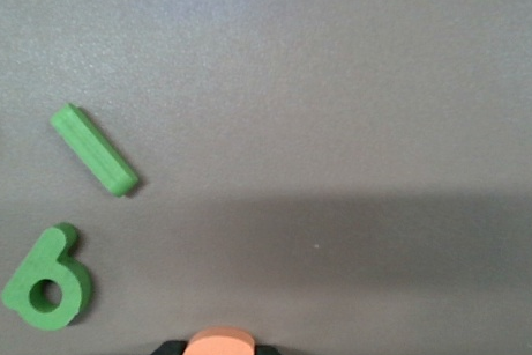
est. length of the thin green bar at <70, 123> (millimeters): 32
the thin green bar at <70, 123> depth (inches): 5.4
